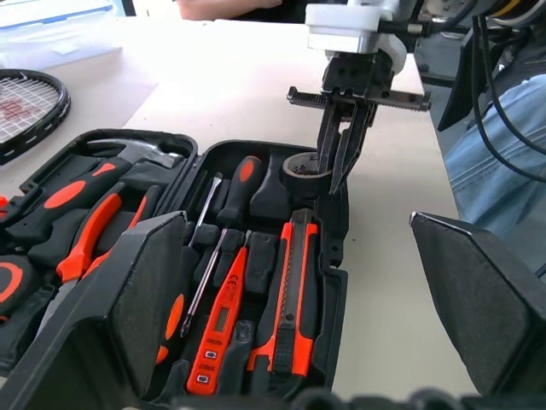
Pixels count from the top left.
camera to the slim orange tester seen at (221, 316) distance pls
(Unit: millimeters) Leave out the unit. 220
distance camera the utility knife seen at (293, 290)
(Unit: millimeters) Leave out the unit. 232
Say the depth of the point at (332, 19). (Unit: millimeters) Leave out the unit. 216
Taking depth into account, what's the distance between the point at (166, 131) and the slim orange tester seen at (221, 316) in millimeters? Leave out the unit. 279
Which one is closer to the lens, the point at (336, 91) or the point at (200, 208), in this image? point at (336, 91)
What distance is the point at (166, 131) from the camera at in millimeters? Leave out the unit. 421
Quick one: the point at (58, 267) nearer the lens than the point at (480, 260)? No.
